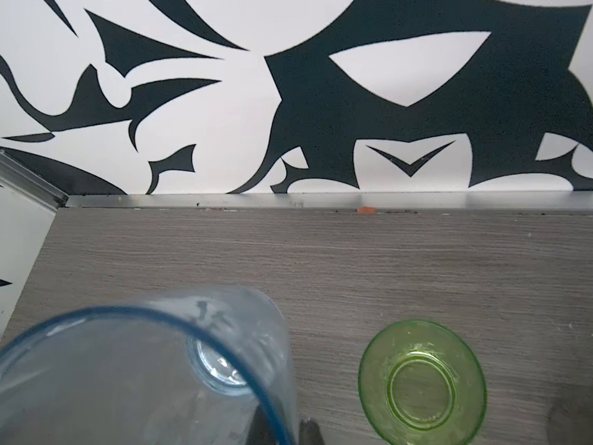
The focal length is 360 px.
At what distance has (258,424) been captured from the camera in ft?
0.266

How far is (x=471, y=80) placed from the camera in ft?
0.944

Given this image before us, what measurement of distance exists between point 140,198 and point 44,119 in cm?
16.0

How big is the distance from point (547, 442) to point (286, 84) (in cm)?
35.7

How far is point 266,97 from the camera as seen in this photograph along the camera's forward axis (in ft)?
1.146

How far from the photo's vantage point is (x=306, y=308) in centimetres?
38.3

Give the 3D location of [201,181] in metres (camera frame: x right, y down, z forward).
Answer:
(-0.134, -0.052, 0.503)

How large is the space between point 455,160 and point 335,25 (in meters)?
0.182

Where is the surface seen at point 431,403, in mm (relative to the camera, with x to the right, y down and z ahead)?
(120, 151, 307)

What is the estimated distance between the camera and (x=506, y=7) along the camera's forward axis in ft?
0.781

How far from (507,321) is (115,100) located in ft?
1.483

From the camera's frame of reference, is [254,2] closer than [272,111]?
Yes

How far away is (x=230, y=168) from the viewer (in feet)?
1.517

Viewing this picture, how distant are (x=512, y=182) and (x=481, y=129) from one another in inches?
3.41

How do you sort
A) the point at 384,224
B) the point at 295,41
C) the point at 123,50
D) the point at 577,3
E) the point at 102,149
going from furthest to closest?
the point at 102,149 → the point at 384,224 → the point at 123,50 → the point at 295,41 → the point at 577,3

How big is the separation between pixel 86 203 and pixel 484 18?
617 mm

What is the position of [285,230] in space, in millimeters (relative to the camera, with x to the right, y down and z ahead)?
(-14, 11, 433)

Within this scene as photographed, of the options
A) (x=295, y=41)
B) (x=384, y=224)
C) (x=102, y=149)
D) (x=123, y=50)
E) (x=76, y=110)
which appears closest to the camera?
(x=295, y=41)

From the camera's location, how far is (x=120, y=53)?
339 millimetres

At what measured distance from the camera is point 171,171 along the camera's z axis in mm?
499

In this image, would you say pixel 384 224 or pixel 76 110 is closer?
pixel 384 224

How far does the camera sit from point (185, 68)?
0.340 metres

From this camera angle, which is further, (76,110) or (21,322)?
(21,322)
